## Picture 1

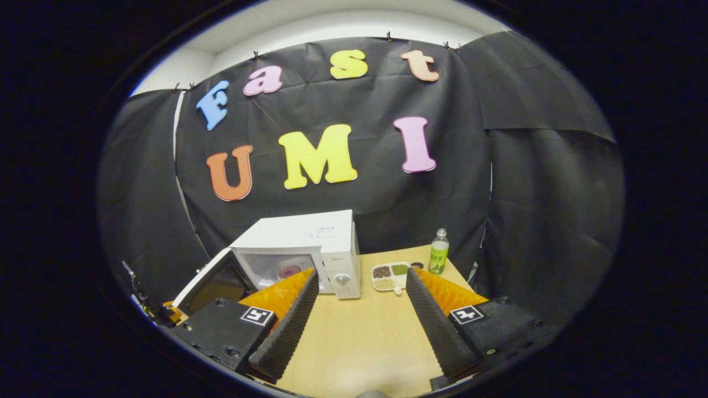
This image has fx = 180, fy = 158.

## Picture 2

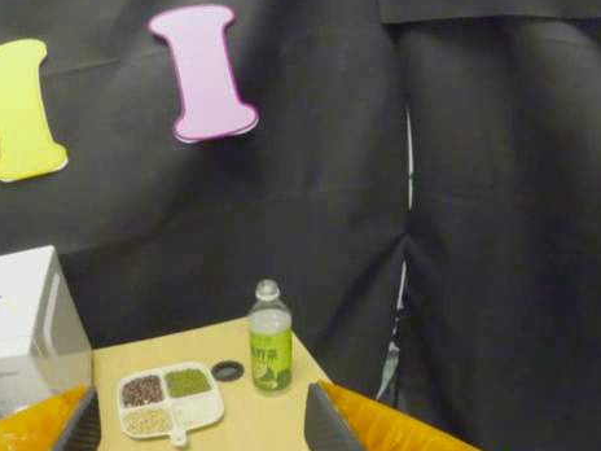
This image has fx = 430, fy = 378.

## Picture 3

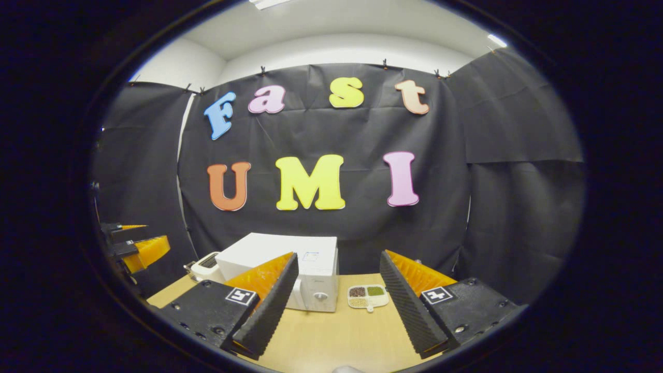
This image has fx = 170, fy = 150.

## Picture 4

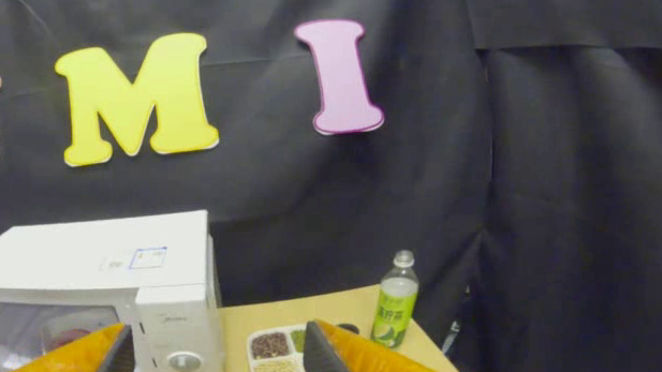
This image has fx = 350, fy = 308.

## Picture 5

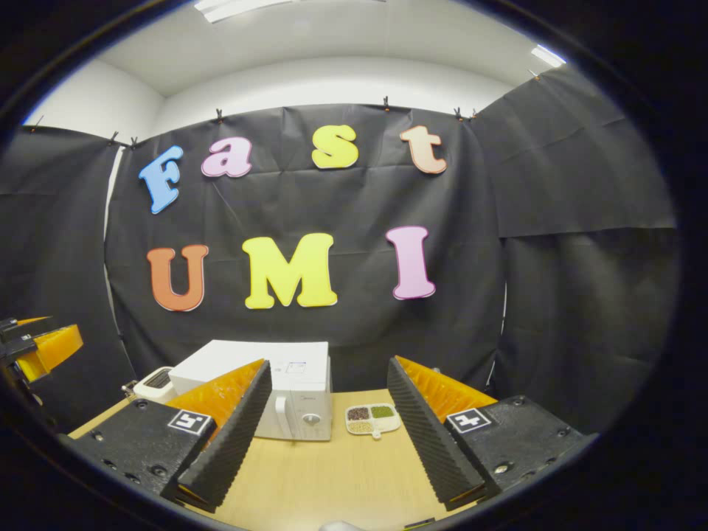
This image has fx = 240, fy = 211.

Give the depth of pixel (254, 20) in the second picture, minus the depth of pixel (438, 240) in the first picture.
0.170 m
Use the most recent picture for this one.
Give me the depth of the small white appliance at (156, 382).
0.415 m
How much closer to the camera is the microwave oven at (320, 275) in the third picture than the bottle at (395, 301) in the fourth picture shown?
0.115 m
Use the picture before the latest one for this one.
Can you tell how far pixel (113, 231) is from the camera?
0.490 m
